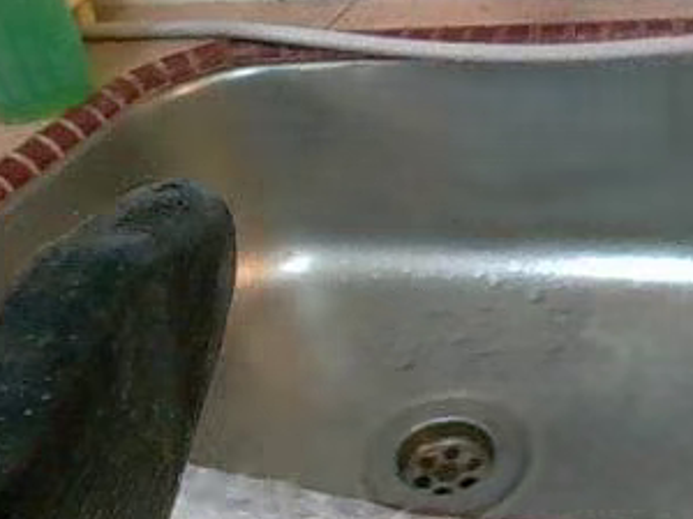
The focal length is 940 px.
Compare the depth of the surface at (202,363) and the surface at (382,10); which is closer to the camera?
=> the surface at (202,363)
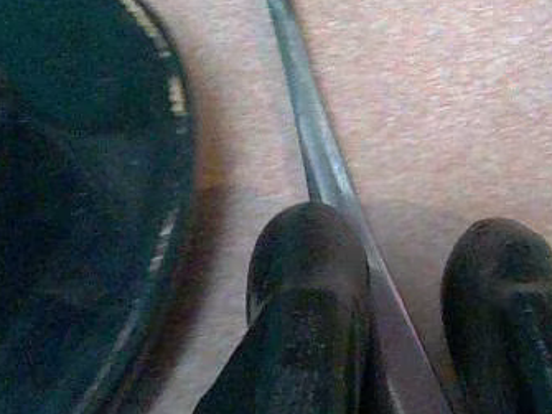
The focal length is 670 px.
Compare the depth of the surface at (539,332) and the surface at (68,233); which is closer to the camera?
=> the surface at (539,332)
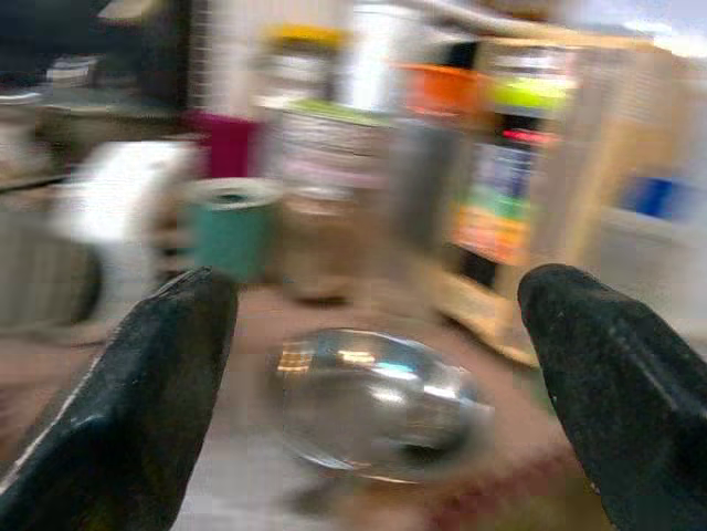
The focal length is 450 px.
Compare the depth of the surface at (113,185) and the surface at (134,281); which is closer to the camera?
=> the surface at (134,281)
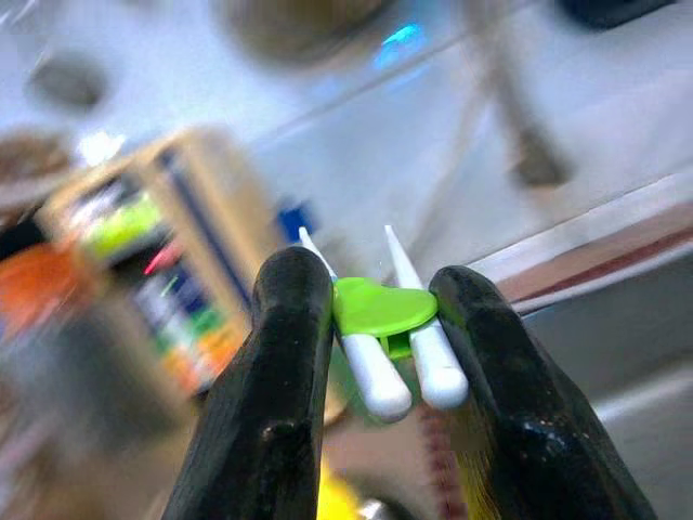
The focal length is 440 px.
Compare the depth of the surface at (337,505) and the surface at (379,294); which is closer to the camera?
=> the surface at (379,294)
